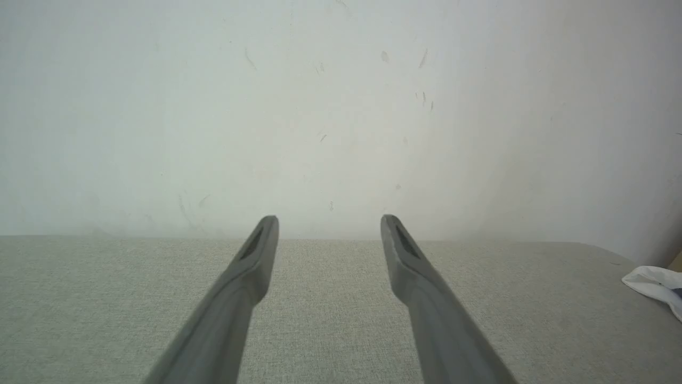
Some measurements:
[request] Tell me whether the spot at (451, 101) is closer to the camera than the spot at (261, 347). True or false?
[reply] false
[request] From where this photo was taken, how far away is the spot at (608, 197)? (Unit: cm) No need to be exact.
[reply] ~61 centimeters
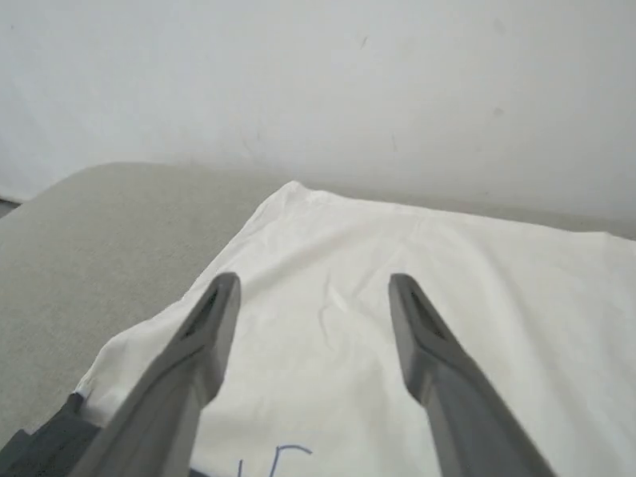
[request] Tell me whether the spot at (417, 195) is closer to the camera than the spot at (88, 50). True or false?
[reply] true
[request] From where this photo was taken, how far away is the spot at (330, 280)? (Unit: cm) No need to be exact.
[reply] ~32 centimeters
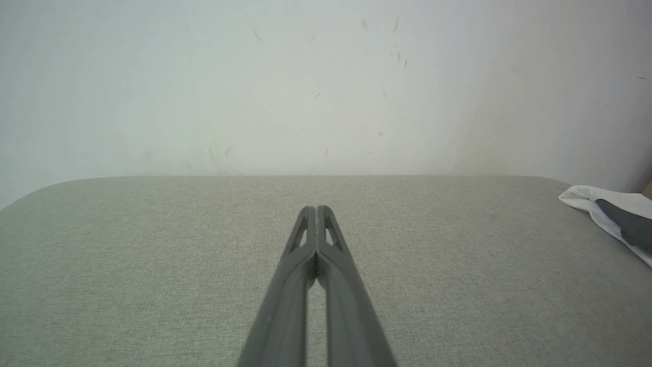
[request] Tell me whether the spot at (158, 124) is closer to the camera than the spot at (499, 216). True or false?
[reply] false
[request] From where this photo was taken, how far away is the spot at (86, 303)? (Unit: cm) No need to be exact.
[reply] ~21 centimeters
